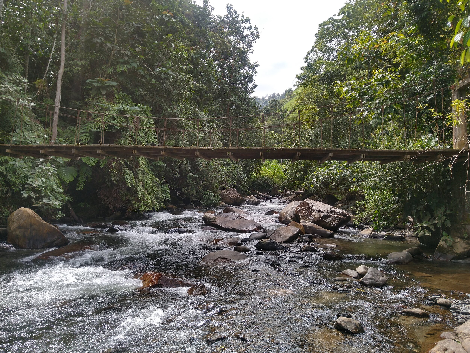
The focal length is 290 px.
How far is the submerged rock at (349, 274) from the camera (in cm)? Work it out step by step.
Opposite edges: (342, 271), (358, 276)
Real size ≈ 26.9 cm
Size in the image = √((358 − 342)² + (276 − 271)²) = 17 px
Distance = focal length × real size / size in the image = 290 × 26.9 / 17 = 458.9 cm
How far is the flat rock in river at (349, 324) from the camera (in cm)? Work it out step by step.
Opposite edges: (335, 323), (364, 330)
Real size ≈ 30.4 cm
Size in the image = √((364 − 335)² + (330 − 323)²) = 30 px
Distance = focal length × real size / size in the image = 290 × 30.4 / 30 = 293.9 cm
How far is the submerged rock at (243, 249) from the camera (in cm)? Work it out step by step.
Opposite edges: (233, 248), (249, 248)
Real size ≈ 34.5 cm
Size in the image = 249 − 233 = 16 px
Distance = focal length × real size / size in the image = 290 × 34.5 / 16 = 625.3 cm
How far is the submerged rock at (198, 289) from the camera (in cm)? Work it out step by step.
Opposite edges: (187, 291), (208, 290)
Real size ≈ 28.8 cm
Size in the image = √((208 − 187)² + (291 − 290)²) = 21 px
Distance = focal length × real size / size in the image = 290 × 28.8 / 21 = 397.7 cm
